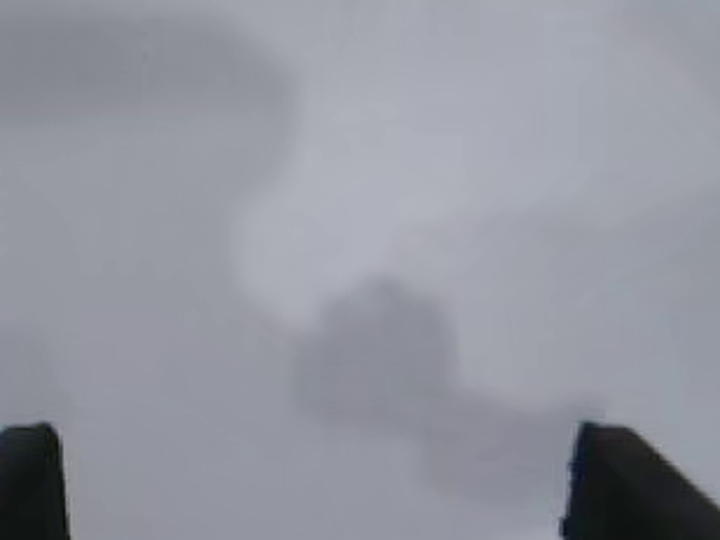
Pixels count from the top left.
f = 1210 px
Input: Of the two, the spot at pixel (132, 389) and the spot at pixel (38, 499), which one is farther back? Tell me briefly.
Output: The spot at pixel (132, 389) is farther.
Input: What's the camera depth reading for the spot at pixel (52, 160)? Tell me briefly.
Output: Its depth is about 9.5 inches.
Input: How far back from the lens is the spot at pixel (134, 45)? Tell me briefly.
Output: It's about 9.5 inches away.
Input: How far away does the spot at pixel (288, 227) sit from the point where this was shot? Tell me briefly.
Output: That's 9.6 inches.
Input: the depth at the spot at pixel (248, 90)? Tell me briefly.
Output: Approximately 9.5 inches.
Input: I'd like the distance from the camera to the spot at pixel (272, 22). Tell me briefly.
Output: The camera is 9.5 inches from the spot at pixel (272, 22).
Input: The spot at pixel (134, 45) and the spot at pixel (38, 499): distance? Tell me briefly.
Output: That's roughly 5.8 inches.
